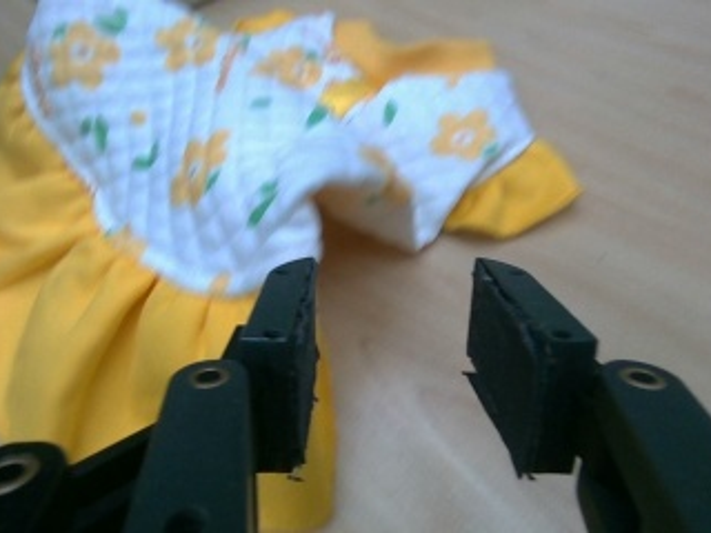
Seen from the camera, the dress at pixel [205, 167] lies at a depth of 7 in.
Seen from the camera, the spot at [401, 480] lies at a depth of 6 in.
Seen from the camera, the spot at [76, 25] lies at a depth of 7 in.
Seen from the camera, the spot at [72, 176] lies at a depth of 7 in.
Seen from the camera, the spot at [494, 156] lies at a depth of 9 in.
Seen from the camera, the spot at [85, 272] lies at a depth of 7 in.
